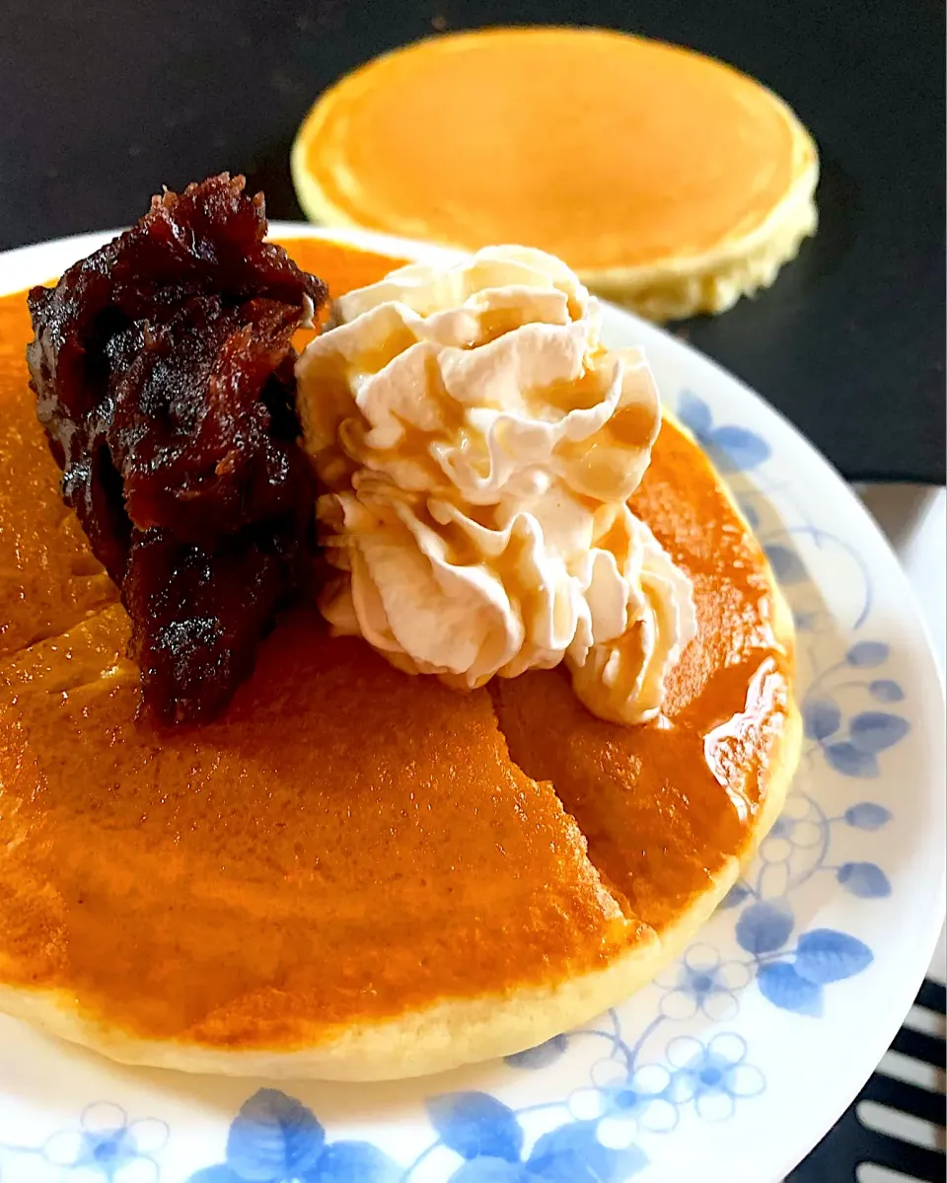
[request] How far does the camera sit from the red bean paste?
[a] 0.422 m
[b] 0.223 m
[c] 0.798 m
[d] 0.118 m
[reply] b
[request] Distance of the whipped cream swirl from the lens?
[a] 0.236 m
[b] 0.135 m
[reply] a
[request] How far away from the viewer does the pancake seen at (569, 160) sit?
[a] 0.407 m
[b] 0.806 m
[c] 0.206 m
[reply] a
[request] Please tell me the depth of the spot at (236, 573) as seen from the camera.
[a] 0.233 m
[b] 0.512 m
[c] 1.127 m
[reply] a
[request] So is the spot at (428, 733) further from the camera than 0.5 m, would you say?
[a] No
[b] Yes
[reply] a
[request] Please tell me the depth of the spot at (596, 972) as seen from the camera.
[a] 0.417 m
[b] 0.132 m
[c] 0.074 m
[d] 0.234 m
[reply] d
[request] I'd like the distance from the camera to the spot at (122, 807).
[a] 0.231 m
[b] 0.486 m
[reply] a
[request] Checking: how far is the pancake seen at (569, 160) from the red bean paste seen at (182, 433)?
[a] 0.151 m
[b] 0.299 m
[c] 0.212 m
[d] 0.107 m
[reply] c
